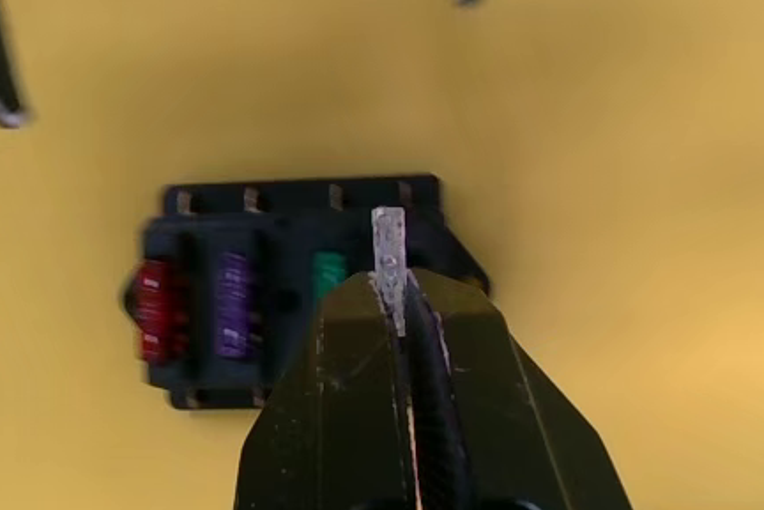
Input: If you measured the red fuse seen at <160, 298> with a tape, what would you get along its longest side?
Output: 21mm
